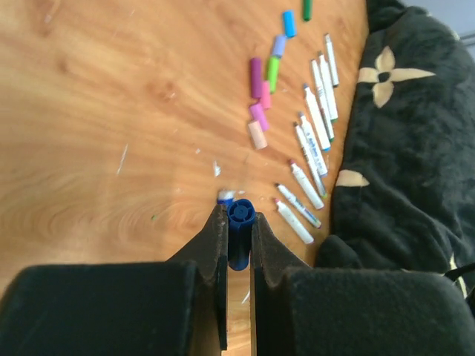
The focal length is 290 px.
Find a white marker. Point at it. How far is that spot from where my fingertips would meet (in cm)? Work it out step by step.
Where the fingertips would meet: at (240, 216), depth ≈ 14.9 cm
White marker: at (310, 99), depth ≈ 40.7 cm
Forward = object depth − fingertip depth = 40.7 − 14.9 = 25.8 cm
Right of the fingertips ≈ 9.7 cm
Down from the fingertips ≈ -13.2 cm
Distance = √(forward² + right² + down²) = √(25.8² + 9.7² + (-13.2)²) = 30.6 cm
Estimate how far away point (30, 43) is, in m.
0.16
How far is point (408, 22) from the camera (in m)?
0.56
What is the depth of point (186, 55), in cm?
24.5
